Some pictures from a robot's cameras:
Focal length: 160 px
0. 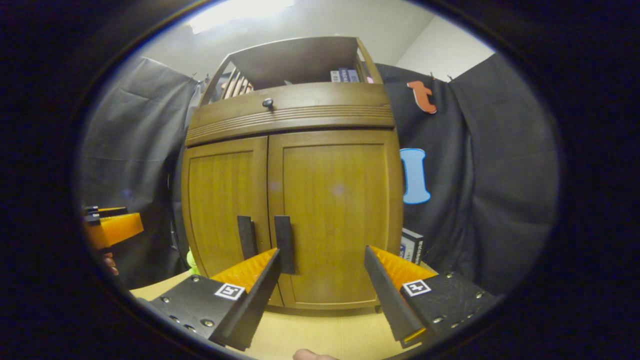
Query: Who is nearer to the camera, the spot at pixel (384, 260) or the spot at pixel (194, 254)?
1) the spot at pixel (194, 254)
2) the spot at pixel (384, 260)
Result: 2) the spot at pixel (384, 260)
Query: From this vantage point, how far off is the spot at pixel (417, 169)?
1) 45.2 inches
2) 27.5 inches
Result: 2) 27.5 inches
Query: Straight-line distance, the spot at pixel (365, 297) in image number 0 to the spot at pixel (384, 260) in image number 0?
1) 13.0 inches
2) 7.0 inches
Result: 1) 13.0 inches
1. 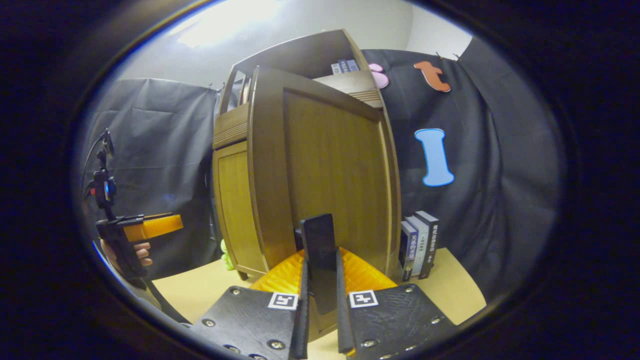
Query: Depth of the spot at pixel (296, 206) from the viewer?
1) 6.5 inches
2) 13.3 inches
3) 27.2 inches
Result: 1) 6.5 inches
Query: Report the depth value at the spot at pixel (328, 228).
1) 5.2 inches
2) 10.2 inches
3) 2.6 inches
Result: 1) 5.2 inches
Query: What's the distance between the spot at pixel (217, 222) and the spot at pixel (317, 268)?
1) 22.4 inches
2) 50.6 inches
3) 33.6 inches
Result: 3) 33.6 inches
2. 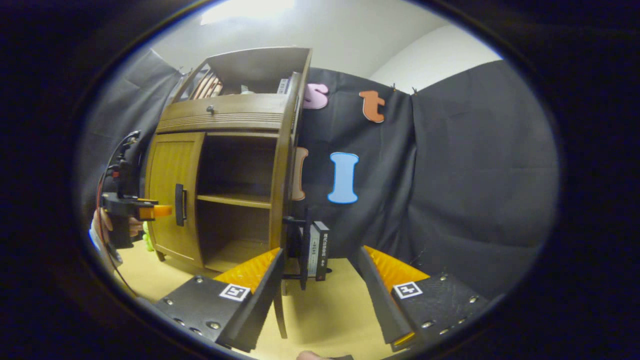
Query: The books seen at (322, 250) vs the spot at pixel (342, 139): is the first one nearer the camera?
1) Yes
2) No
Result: 1) Yes
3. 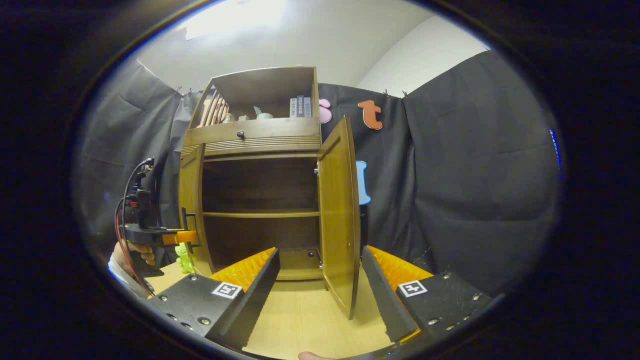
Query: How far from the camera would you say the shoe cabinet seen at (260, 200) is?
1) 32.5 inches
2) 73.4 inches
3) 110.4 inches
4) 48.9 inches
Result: 1) 32.5 inches
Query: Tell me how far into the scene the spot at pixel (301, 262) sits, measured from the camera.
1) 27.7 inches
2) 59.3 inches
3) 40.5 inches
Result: 1) 27.7 inches
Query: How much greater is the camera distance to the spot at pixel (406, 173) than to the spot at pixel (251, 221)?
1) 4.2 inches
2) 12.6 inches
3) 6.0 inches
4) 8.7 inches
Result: 4) 8.7 inches
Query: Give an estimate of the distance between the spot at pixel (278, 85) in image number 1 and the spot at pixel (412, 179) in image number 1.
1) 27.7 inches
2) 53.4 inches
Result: 1) 27.7 inches
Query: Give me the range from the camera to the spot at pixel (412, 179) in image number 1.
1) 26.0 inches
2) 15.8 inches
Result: 1) 26.0 inches
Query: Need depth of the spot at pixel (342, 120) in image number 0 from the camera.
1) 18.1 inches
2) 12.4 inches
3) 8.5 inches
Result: 2) 12.4 inches
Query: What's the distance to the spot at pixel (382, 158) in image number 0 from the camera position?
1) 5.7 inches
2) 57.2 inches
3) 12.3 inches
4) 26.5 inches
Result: 3) 12.3 inches
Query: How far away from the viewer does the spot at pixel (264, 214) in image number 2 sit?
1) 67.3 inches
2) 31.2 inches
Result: 2) 31.2 inches
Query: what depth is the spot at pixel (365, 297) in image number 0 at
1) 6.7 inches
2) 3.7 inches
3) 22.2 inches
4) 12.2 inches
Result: 4) 12.2 inches
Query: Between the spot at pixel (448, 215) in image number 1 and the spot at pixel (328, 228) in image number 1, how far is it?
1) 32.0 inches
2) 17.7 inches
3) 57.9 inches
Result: 1) 32.0 inches
